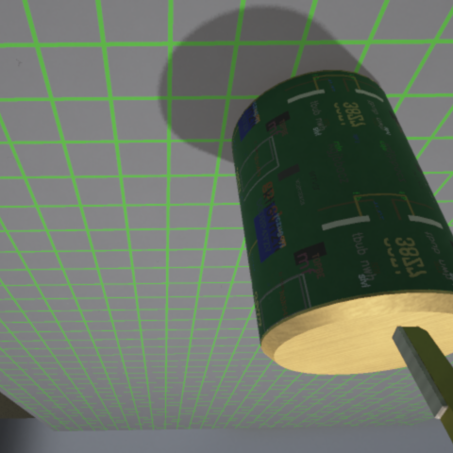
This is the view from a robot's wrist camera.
Which is closest to the gripper fingers — the can at x=342, y=228 or point x=429, y=223? Reply in plain English. Answer: The fingertips lie closer to one of the can at x=342, y=228 and point x=429, y=223: the can at x=342, y=228.
How much lateral travel brings the tool tip in line with point x=83, y=12 in mm? Reply in plain English. Answer: The lateral offset of point x=83, y=12 from the gripper fingertips is 33 mm left.
How far apart are the jaw tips and point x=286, y=41 in mm? Reply in plain English. Answer: Measured at the fingertips, my distance to point x=286, y=41 is 130 mm.
Tell me the along-axis distance from the gripper's tips to point x=83, y=12. (Unit: mm) Reply in plain English. Answer: To be level with point x=83, y=12, the gripper must still advance 109 mm.
